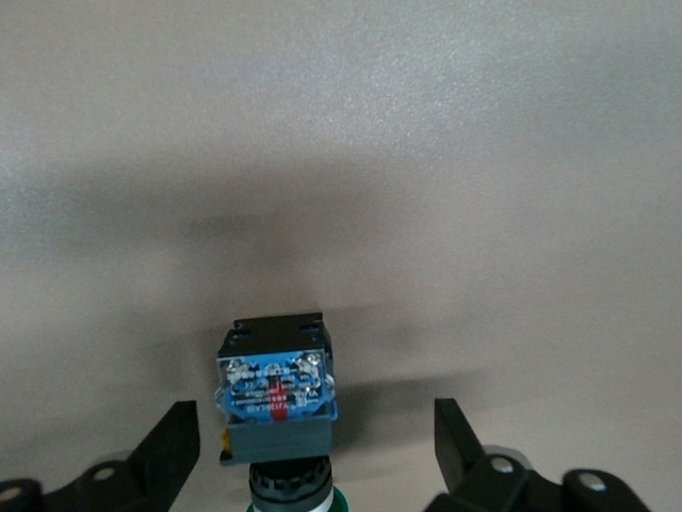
shift to point the jaws at the button at 275,400 ... Left by 1.0 centimeters and up by 2.0 centimeters
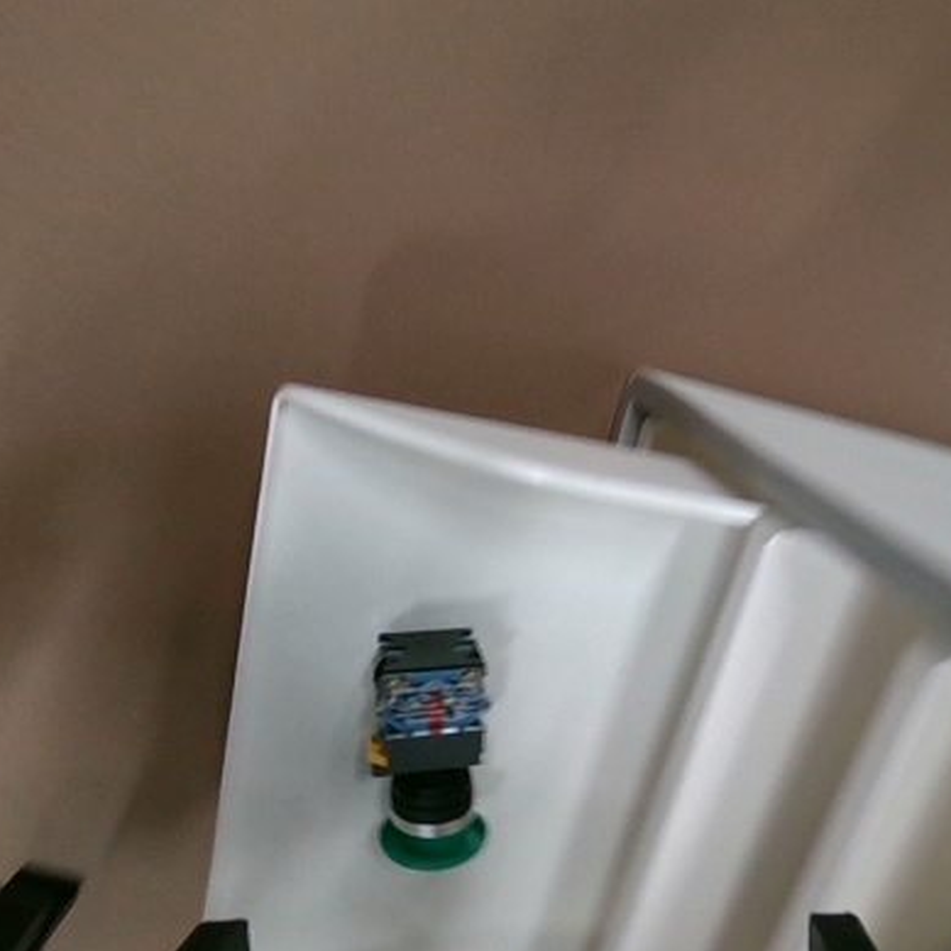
shift to point the jaws at the drawer at 292,634 ... Left by 8.5 centimeters and up by 2.8 centimeters
